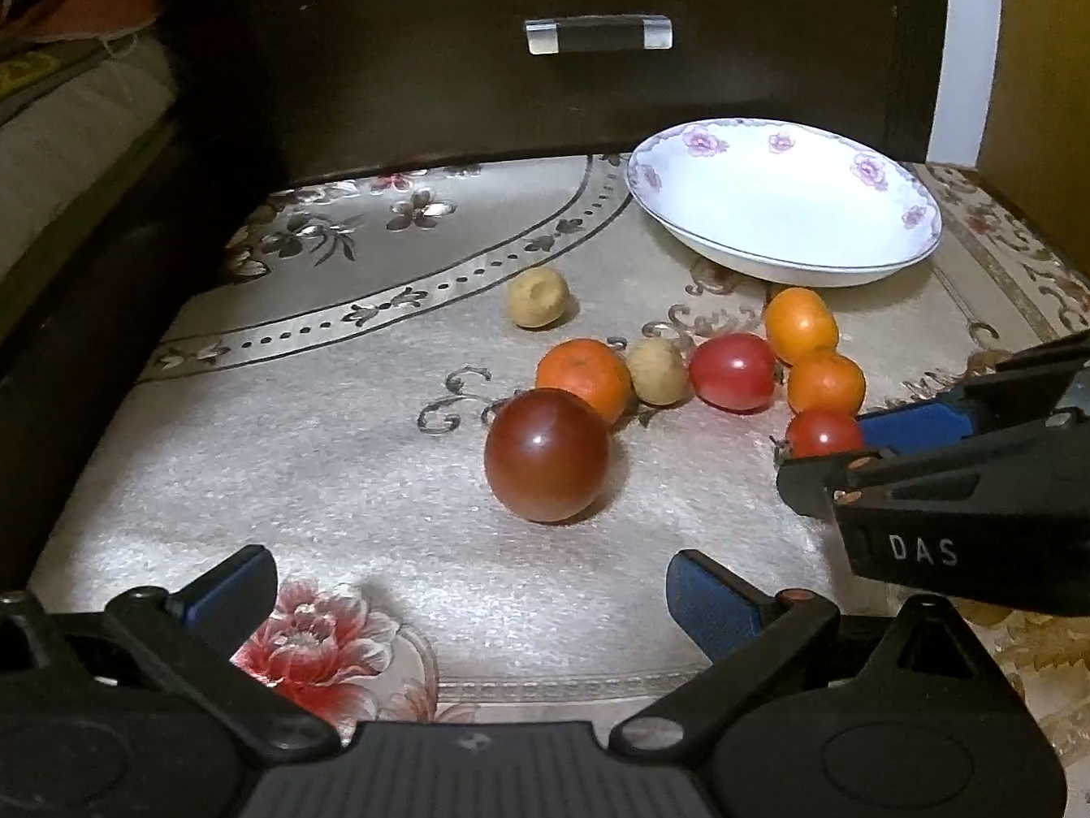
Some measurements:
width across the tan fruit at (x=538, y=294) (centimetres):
3
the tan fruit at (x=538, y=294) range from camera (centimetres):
25
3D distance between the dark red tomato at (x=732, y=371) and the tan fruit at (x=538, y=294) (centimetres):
9
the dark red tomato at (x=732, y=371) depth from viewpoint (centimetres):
20
